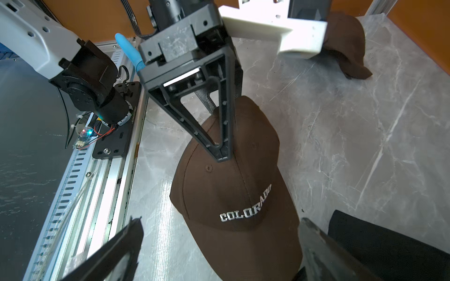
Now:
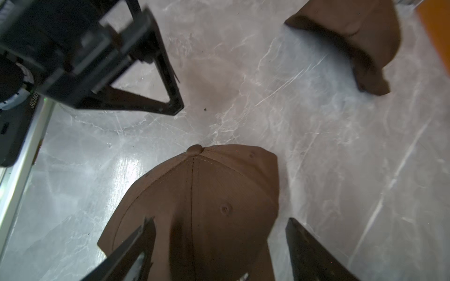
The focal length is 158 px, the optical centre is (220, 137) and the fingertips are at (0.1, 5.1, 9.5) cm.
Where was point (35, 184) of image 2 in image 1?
[140, 164]
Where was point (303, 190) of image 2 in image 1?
[315, 150]
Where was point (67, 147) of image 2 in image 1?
[155, 142]
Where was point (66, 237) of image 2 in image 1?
[161, 191]
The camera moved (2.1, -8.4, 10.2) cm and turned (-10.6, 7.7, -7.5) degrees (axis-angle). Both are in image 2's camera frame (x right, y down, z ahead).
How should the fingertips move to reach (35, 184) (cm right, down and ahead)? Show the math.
Same point in image 1: (140, 164)
Lens distortion: small
Corrected for the turn = (140, 164) rotated by (10.6, -7.7, 7.5) degrees = (111, 123)
Parallax in x = 111 − 35 = 76 px
Pixels from centre = 111 − 220 = -109 px
Depth = (focal length × move right − pixels from centre × move ahead) / parallax = (158 × 2.1 − (-109) × 10.2) / 76 = (331.8 − (-1111.8)) / 76 = 1443.6 / 76 = 19.0 cm
Right of the camera ≈ -22.3 cm
Down from the camera ≈ 5.3 cm
Offset = (right, down, depth) − fingertips = (-22.3, 5.3, 19.0) − (0.1, 5.1, 9.5) = (-22.4, 0.2, 9.5) cm
Between the fingers? no
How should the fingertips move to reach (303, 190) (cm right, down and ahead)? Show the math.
Same point in image 1: (315, 150)
Lens distortion: small
Corrected for the turn = (315, 150) rotated by (10.6, -7.7, 7.5) degrees = (287, 131)
Parallax in y = 131 − 190 = -59 px
Pixels from centre = 131 − 137 = -6 px
Depth = (focal length × move down − pixels from centre × move ahead) / parallax = (158 × (-8.4) − (-6) × 10.2) / (-59) = (-1327.2 − (-61.2)) / (-59) = -1266 / (-59) = 21.5 cm
Right of the camera ≈ 11.4 cm
Down from the camera ≈ 6.8 cm
Offset = (right, down, depth) − fingertips = (11.4, 6.8, 21.5) − (0.1, 5.1, 9.5) = (11.3, 1.7, 12.0) cm
Between the fingers? no
